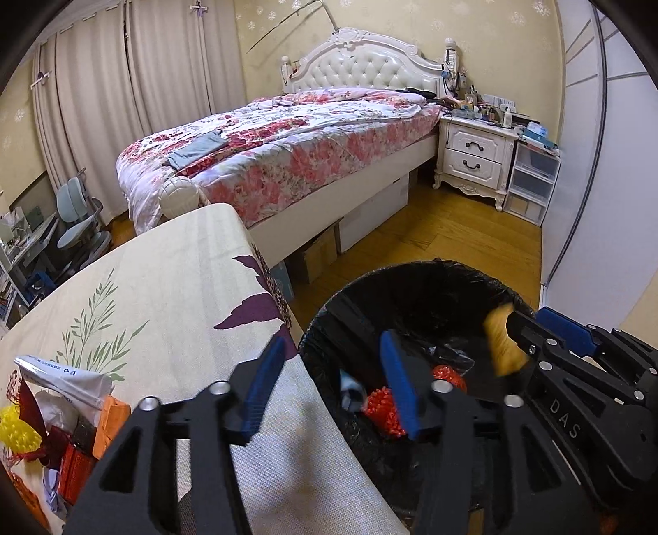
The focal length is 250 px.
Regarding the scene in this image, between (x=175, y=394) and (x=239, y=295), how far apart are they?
0.09 metres

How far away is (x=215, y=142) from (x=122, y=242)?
1845 mm

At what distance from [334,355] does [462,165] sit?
1650 mm

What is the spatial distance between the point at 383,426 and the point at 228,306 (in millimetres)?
193

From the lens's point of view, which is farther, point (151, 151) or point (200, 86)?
point (200, 86)

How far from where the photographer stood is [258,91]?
2.53m

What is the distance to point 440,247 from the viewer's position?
118.3 centimetres

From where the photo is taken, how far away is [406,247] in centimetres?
120.3

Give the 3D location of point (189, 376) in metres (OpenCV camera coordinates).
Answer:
(-0.092, 0.065, 0.137)

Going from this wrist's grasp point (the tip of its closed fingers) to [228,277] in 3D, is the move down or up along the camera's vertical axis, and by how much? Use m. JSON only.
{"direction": "up", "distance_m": 0.034}

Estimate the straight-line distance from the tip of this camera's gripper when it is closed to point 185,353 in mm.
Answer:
105

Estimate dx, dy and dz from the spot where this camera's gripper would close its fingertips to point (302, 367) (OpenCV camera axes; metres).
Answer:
(-0.017, 0.021, 0.017)

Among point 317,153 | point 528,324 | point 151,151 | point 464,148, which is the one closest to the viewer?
point 528,324

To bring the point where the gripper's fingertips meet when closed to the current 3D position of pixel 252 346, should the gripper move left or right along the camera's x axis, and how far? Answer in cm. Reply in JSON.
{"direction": "left", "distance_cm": 5.1}

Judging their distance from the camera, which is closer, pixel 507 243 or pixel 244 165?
pixel 244 165

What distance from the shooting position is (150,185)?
0.49 metres

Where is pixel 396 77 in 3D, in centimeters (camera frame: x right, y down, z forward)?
(53.6, -162.4, 153.7)

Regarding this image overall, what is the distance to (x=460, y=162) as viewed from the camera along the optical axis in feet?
4.56

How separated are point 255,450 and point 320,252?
3.118ft

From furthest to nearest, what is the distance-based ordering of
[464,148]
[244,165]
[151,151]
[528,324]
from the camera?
[464,148] → [151,151] → [244,165] → [528,324]

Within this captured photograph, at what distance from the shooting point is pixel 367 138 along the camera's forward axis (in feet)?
2.91

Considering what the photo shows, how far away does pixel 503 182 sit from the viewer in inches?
50.31

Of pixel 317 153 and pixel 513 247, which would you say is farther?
pixel 513 247

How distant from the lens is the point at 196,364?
0.472 feet

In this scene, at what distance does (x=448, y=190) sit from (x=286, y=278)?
4.548 ft

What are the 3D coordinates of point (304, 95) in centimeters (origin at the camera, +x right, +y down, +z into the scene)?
(-19.2, -131.1, 148.3)

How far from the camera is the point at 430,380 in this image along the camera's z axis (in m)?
0.08
